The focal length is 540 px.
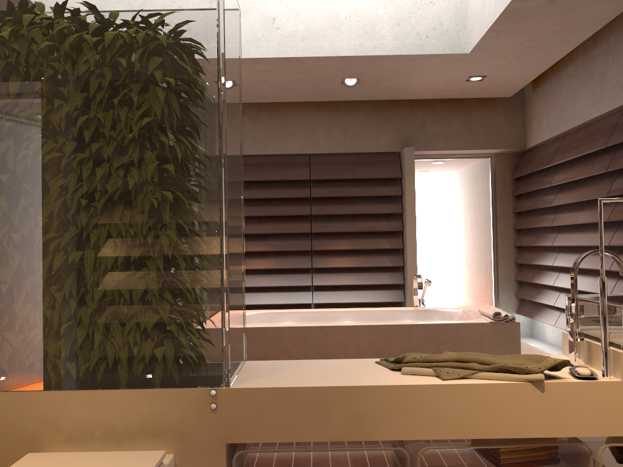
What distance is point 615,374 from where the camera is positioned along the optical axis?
1.50 metres

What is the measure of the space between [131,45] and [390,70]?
3.49 m

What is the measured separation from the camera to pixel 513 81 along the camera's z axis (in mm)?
5046

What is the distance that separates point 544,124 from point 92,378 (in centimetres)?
508

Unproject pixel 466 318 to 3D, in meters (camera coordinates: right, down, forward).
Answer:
(1.14, 0.63, 3.95)

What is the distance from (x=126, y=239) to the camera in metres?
1.49

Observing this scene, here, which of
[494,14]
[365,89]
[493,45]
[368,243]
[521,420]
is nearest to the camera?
[521,420]

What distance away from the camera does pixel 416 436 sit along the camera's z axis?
147 centimetres

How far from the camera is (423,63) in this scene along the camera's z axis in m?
4.51

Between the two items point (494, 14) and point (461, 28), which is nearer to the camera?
point (494, 14)

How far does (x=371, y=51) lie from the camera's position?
4.29 metres

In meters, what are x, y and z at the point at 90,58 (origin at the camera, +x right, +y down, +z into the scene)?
(-0.61, -0.49, 1.50)

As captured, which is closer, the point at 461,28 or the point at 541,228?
the point at 461,28

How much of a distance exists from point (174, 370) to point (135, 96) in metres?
0.76

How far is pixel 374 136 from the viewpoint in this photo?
5.85 metres

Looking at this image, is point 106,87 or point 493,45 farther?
point 493,45

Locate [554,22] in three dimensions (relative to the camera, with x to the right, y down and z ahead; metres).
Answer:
(1.68, -1.45, 3.72)

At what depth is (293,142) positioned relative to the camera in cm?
585

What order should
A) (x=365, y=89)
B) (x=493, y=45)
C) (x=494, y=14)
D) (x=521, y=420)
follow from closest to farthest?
(x=521, y=420)
(x=494, y=14)
(x=493, y=45)
(x=365, y=89)

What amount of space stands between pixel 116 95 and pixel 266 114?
446 cm

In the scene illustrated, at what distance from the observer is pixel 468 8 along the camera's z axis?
4283mm

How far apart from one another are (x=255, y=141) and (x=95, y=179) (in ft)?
14.6

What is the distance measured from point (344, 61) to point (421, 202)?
2.23 meters
